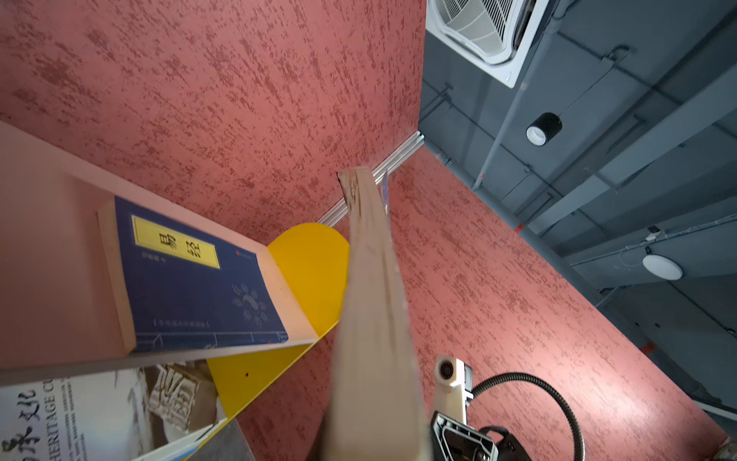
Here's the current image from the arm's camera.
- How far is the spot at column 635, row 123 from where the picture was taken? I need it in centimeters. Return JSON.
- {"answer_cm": 217}
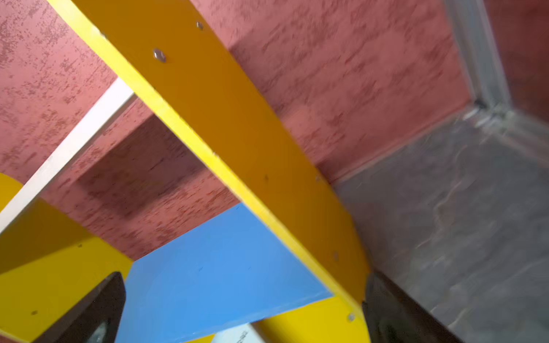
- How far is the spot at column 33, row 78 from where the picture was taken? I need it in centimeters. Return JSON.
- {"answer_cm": 40}
